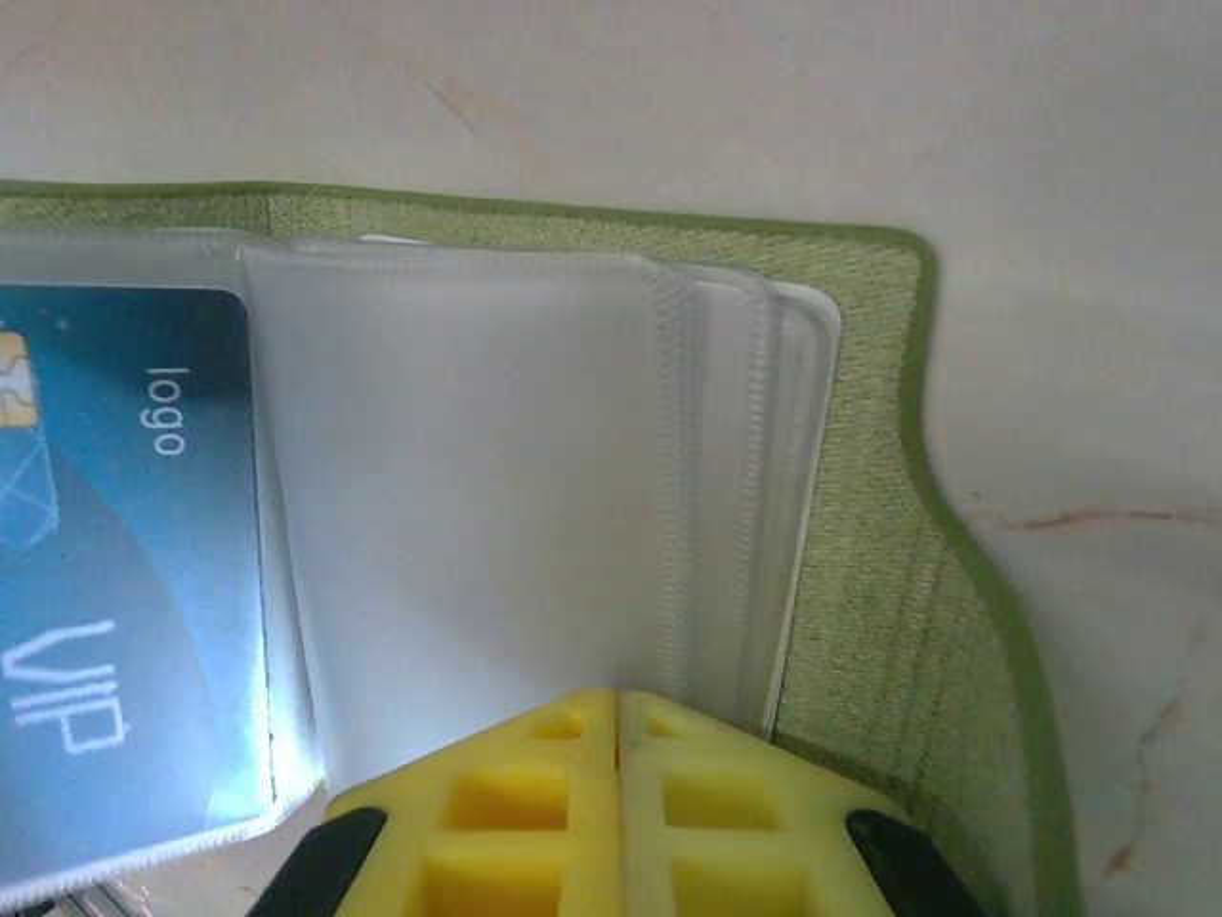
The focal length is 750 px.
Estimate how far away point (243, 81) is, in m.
0.107
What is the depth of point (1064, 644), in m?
0.068
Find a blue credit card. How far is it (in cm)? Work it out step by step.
Position in the image: (134, 679)
Opposite edges: (135, 289), (135, 849)
Size in pixels = 849 - 289 = 560 px
Physical size ≈ 8.2 cm
Depth = focal length × physical size / size in pixels = 750 × 8.2 / 560 = 11.0 cm
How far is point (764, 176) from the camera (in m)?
0.071
